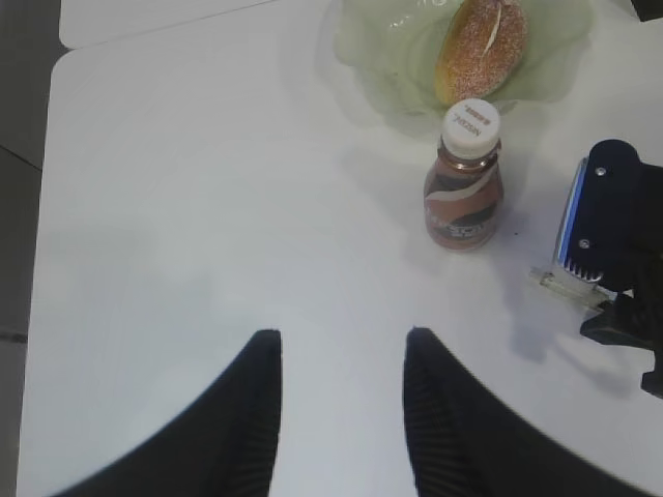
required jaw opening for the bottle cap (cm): 3
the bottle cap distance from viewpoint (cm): 29
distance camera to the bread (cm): 42
